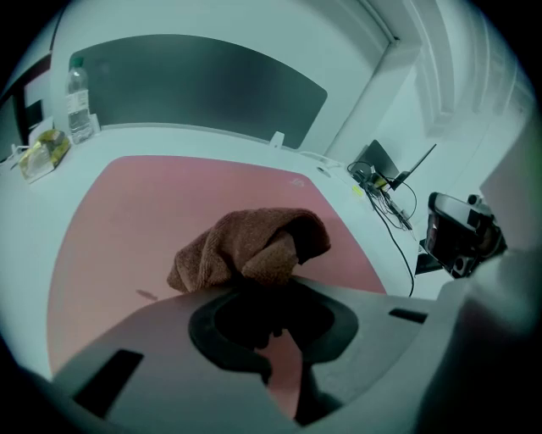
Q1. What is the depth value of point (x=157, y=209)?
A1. Maybe 12.3 centimetres.

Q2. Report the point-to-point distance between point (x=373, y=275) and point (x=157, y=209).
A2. The distance is about 35.6 centimetres.

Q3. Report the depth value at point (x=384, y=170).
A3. Approximately 78.1 centimetres.

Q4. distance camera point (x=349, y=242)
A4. I'd estimate 22.5 centimetres.

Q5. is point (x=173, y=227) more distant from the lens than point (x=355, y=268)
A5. no

